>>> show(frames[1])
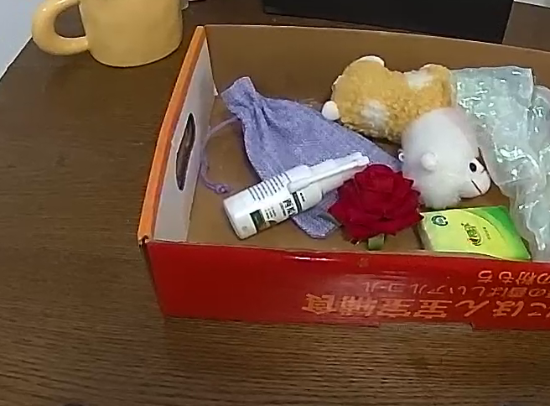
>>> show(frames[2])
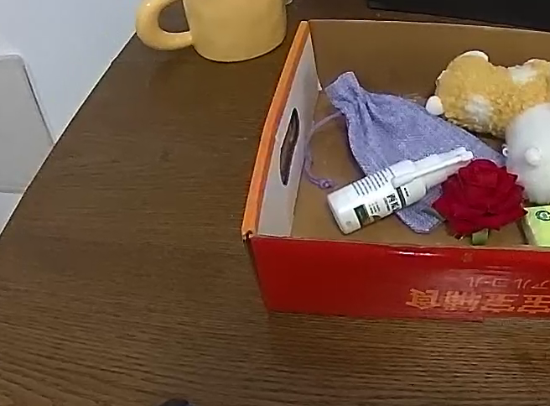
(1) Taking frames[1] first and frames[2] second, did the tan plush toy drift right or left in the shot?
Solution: right
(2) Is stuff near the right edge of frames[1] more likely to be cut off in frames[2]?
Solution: yes
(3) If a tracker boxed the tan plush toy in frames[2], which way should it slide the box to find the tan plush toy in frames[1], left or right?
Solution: left
